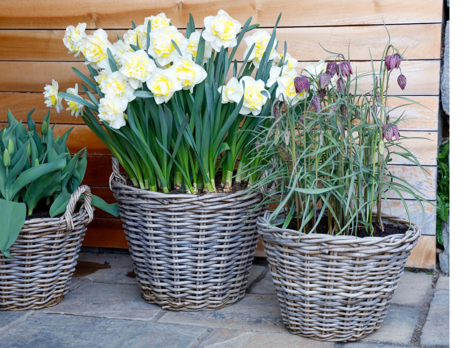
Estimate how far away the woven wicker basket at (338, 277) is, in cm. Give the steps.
Edges: (257, 231), (420, 231)
Real size: about 35.8 cm
Apparent size = 420 - 257 = 163 px
Focal length: about 1300 px
Depth = focal length * real size / apparent size = 1300 * 35.8 / 163 = 285.5 cm
